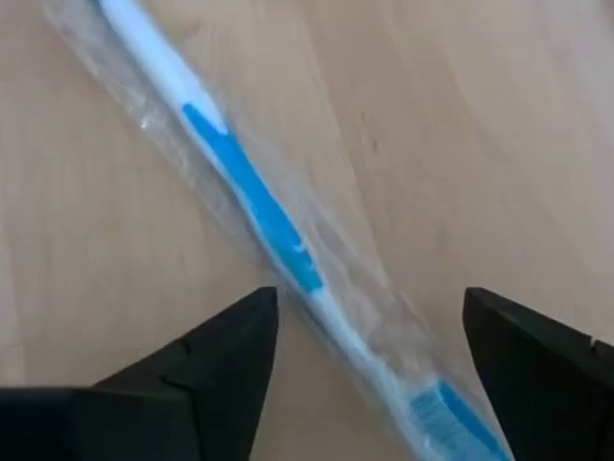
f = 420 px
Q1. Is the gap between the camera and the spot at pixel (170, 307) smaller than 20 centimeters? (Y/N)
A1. Y

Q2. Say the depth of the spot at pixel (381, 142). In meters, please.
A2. 0.129 meters

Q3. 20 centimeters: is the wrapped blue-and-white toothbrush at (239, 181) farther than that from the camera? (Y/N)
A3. N

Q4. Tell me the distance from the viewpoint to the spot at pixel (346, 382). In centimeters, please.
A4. 10.8 centimeters

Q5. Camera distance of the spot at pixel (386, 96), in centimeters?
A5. 13.5 centimeters

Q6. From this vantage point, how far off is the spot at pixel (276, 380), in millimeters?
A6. 105 millimeters

